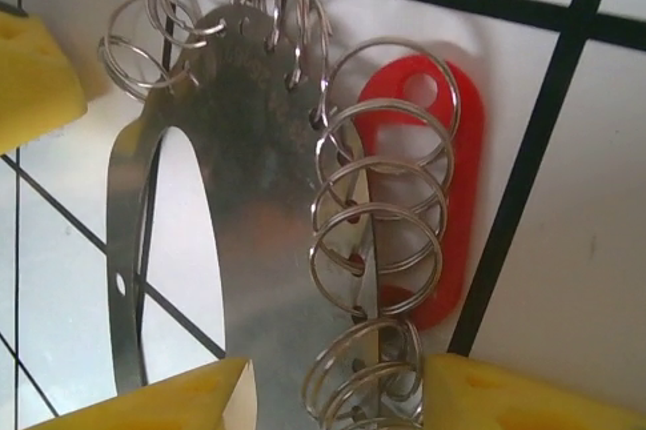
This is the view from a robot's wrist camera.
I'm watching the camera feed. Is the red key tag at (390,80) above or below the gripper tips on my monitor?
Above.

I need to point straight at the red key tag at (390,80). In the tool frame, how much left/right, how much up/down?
0.4 in to the right, then 1.9 in up.

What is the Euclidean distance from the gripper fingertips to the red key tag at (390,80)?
2.2 in.

